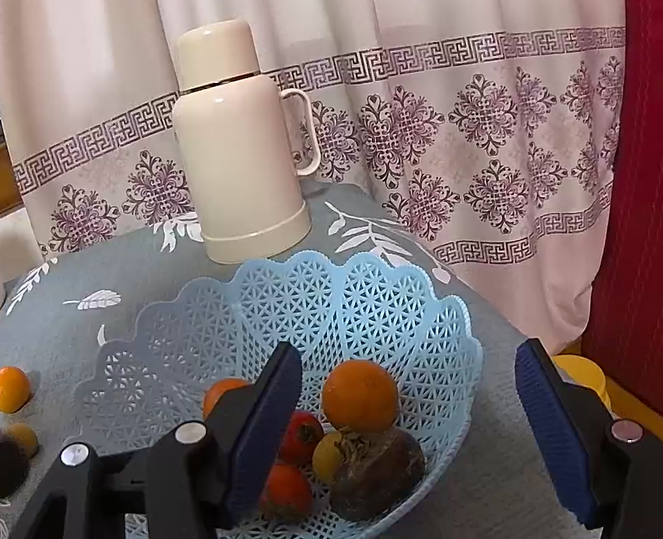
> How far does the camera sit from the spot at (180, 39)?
37.3cm
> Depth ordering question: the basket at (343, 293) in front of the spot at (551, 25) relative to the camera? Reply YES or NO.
YES
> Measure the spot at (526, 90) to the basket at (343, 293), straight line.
67.8cm
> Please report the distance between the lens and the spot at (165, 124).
58.9cm
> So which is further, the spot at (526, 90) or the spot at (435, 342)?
the spot at (526, 90)
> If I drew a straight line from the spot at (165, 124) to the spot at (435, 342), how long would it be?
54.9cm
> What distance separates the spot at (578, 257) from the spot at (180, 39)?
92.1cm
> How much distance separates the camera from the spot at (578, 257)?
87.9cm
